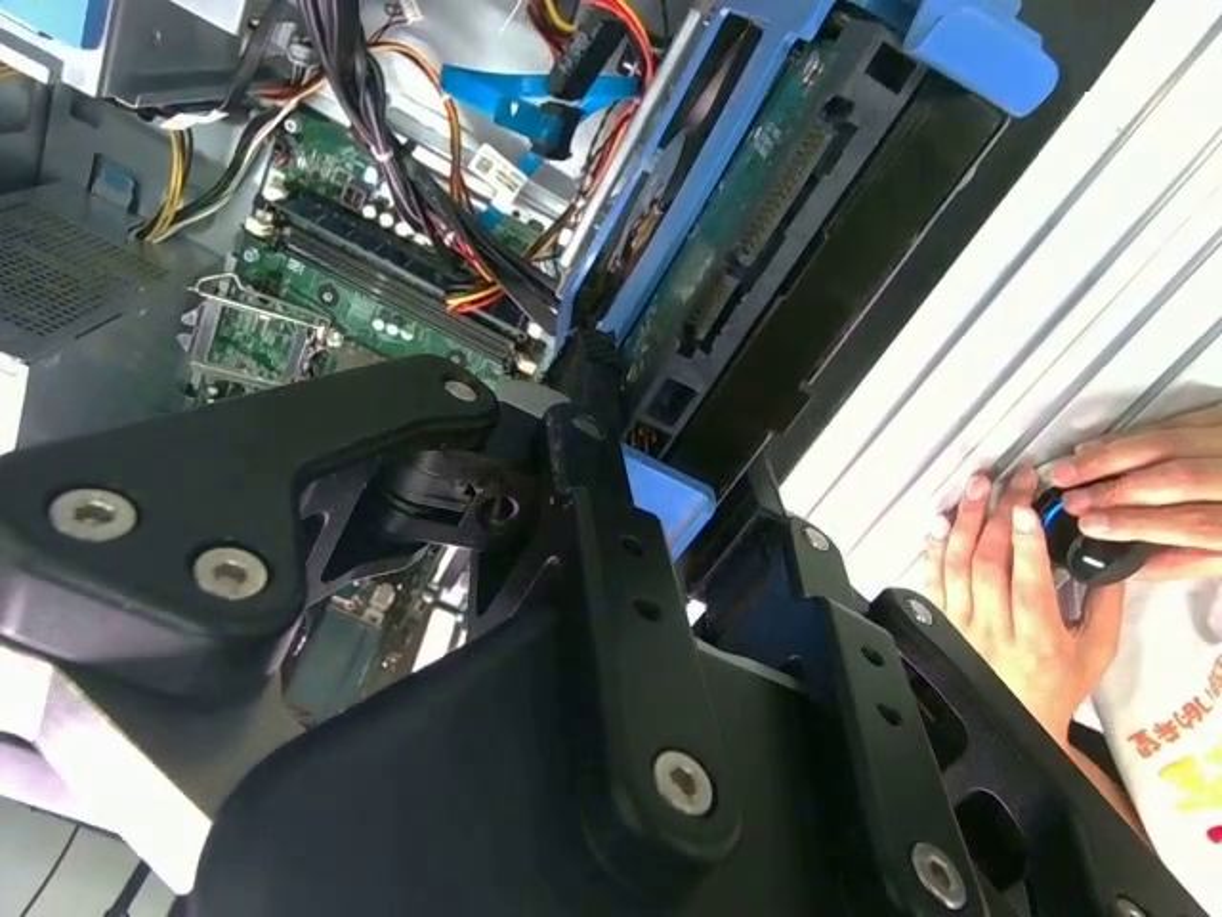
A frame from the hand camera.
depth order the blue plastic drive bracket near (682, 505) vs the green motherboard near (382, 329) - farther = the green motherboard
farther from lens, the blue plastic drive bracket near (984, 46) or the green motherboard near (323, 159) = the green motherboard
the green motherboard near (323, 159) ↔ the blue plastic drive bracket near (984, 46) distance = 346 millimeters
